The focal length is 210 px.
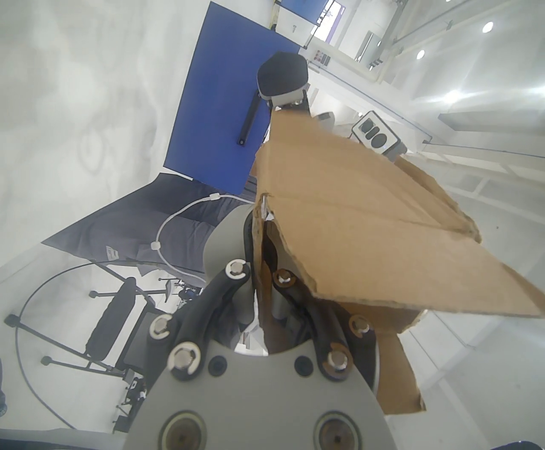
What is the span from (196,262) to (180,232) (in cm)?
11.8

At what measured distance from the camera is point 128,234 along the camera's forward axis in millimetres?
649

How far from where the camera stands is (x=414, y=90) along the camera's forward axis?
191.67 inches

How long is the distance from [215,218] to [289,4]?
5.426m

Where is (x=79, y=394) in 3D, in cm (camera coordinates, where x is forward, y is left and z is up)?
(179.4, 182.1, -166.3)

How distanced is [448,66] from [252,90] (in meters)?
6.351

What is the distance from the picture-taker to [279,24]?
462.1 centimetres

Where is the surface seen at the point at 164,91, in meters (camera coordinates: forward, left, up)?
(0.333, 0.168, 0.224)

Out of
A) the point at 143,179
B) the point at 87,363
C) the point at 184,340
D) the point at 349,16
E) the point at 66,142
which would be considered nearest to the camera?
the point at 184,340

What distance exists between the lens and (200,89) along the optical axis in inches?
19.15

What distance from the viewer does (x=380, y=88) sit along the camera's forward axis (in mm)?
5023

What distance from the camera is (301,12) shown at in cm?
394.7

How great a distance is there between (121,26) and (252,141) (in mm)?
374

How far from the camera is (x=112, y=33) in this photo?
0.590ft

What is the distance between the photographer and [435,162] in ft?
17.556

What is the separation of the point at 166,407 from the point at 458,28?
22.257 ft

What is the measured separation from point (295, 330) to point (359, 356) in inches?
1.00

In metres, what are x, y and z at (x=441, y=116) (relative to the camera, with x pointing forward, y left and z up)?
(4.652, -4.296, 2.615)

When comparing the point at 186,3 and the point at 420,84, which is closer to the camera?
the point at 186,3

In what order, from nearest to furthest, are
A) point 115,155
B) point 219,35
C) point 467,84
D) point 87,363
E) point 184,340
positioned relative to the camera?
point 184,340
point 115,155
point 219,35
point 87,363
point 467,84

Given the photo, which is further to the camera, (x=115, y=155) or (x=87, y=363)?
(x=87, y=363)

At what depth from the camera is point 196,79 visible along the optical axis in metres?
0.478

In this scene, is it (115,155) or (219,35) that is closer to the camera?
(115,155)
